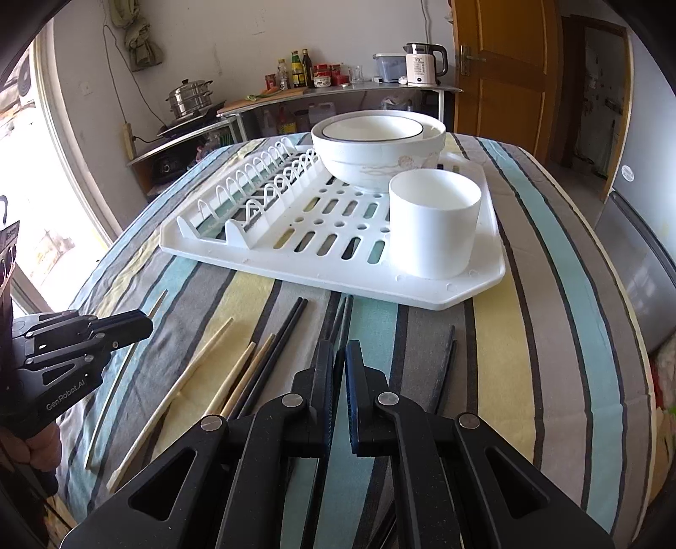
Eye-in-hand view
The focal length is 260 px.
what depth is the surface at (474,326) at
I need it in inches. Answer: 6.6in
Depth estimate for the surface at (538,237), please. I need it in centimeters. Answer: 21.8cm
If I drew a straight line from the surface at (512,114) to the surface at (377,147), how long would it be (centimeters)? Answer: 155.6cm
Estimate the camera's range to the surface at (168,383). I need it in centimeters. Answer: 16.2cm
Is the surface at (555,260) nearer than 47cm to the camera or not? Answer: Yes
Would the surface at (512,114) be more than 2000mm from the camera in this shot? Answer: No
